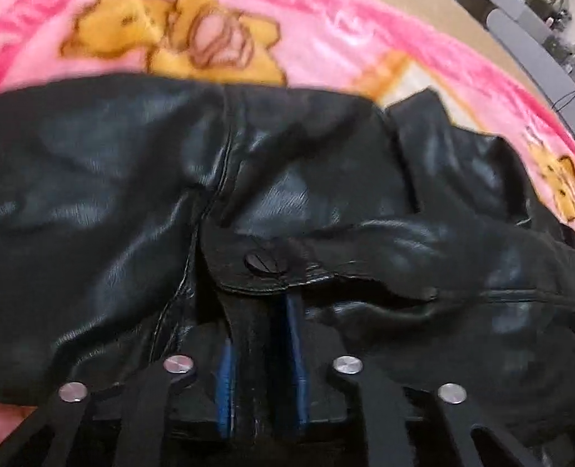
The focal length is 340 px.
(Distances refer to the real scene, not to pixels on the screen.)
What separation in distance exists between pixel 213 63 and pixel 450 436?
0.846ft

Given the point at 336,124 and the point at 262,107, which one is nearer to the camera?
the point at 262,107

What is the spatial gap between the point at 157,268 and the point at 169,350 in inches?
1.17

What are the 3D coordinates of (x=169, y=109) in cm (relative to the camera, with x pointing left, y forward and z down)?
(5.8, 15.5, -6.2)

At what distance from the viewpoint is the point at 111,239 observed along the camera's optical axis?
0.373 ft

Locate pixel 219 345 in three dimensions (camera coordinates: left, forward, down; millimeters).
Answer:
(18, 88, 30)

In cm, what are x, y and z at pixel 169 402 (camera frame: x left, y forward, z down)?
(2.5, 6.5, 3.7)

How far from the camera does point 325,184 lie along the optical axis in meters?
0.180

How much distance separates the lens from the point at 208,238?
128mm

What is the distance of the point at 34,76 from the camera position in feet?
0.546

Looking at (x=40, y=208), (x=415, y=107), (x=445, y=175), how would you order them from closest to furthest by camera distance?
(x=40, y=208) → (x=445, y=175) → (x=415, y=107)

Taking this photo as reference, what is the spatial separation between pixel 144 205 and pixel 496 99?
564mm

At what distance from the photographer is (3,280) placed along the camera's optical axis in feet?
0.289

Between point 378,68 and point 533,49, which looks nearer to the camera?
point 378,68

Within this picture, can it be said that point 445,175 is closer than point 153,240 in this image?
No

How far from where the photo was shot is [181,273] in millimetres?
122

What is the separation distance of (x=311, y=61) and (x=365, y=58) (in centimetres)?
9.1

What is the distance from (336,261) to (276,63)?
20.1 centimetres

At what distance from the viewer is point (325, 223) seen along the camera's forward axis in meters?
0.171

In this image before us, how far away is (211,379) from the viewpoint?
0.075 meters

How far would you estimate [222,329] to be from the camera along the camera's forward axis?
0.094 m

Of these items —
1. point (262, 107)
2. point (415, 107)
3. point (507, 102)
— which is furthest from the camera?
point (507, 102)

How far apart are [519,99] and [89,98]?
0.711 meters
